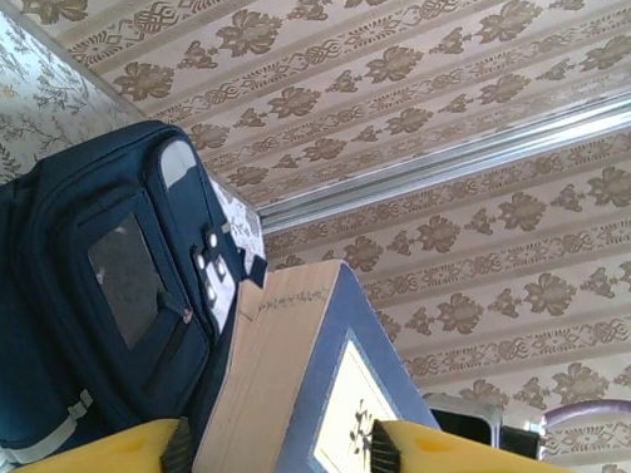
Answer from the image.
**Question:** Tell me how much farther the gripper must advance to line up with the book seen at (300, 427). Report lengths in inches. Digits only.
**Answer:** 0.2

